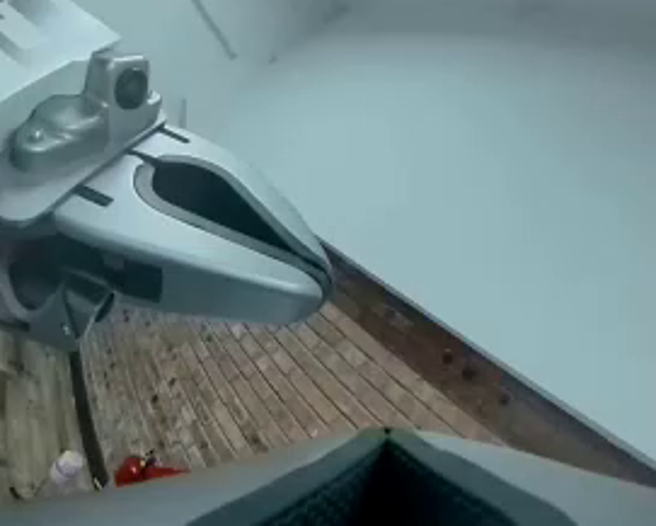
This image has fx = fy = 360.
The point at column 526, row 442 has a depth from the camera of 75.2 centimeters.
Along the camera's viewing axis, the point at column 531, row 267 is 84.0 centimeters out.
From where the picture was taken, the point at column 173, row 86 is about 237.0 centimeters away.
